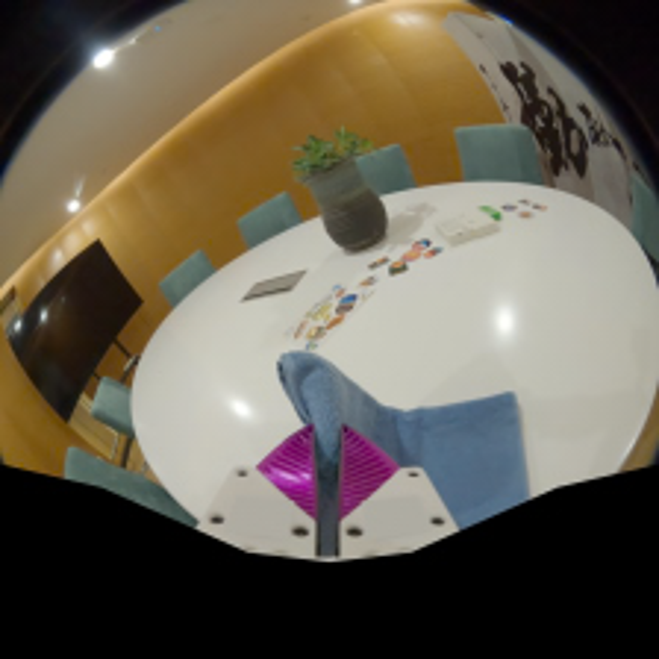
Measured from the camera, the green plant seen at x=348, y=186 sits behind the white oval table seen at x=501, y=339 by 323 millimetres.
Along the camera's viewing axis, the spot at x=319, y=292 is 708 millimetres out.
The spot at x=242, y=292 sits 1080 millimetres from the camera.
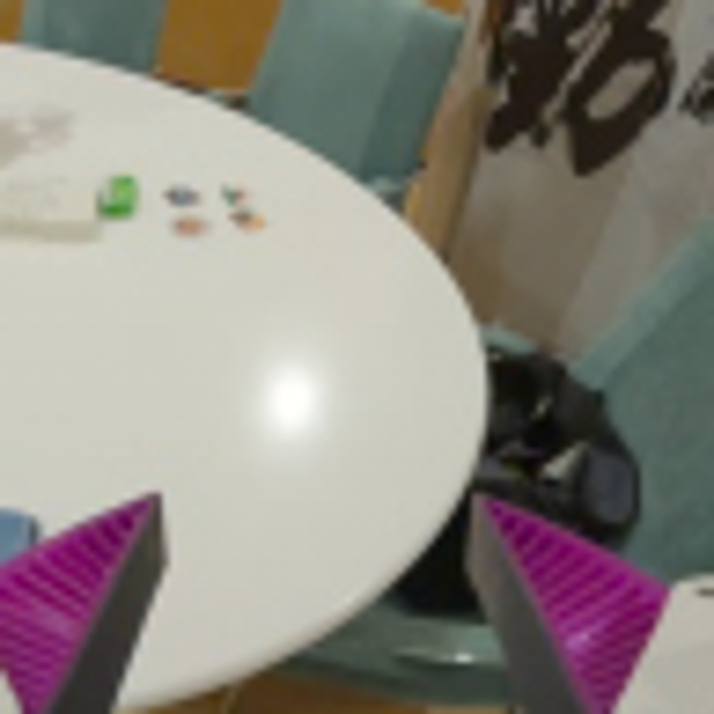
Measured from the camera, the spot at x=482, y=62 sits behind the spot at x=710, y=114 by 214 millimetres.
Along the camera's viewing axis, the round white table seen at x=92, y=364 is 636 millimetres out.
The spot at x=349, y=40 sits 1338 millimetres from the camera.
